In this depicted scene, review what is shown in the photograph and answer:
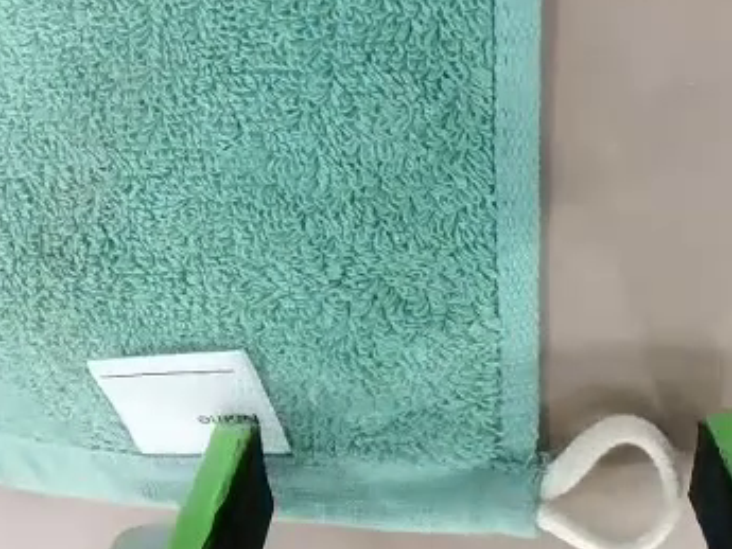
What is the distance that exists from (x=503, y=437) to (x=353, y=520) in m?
0.040

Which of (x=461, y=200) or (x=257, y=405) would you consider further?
(x=257, y=405)

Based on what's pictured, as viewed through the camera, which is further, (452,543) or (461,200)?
(452,543)

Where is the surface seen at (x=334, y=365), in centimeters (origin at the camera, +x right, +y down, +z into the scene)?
(-0.6, 1.7, 14.6)

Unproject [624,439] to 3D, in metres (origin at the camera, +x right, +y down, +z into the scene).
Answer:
(0.049, 0.033, 0.141)

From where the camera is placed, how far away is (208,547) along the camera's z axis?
112mm

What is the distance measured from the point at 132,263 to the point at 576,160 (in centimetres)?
8.4

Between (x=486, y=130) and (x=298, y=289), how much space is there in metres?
0.045

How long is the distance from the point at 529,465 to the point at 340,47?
0.089m

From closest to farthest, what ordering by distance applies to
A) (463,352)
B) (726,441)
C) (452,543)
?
(726,441)
(463,352)
(452,543)

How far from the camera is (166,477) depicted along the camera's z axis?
16.6 centimetres

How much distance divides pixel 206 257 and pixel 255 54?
0.039 metres

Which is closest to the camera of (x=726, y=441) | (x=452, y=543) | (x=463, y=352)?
(x=726, y=441)

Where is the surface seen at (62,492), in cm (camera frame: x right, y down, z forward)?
(-7.5, 5.3, 17.4)

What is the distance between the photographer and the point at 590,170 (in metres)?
0.123

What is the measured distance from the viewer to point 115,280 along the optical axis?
14.6 centimetres

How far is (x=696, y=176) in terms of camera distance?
12.0cm

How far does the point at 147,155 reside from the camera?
0.133 m

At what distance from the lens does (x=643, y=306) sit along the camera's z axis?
132mm

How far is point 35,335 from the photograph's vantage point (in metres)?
0.155

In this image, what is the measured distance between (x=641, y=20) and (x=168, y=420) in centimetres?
12.1

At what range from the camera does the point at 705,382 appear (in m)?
0.137
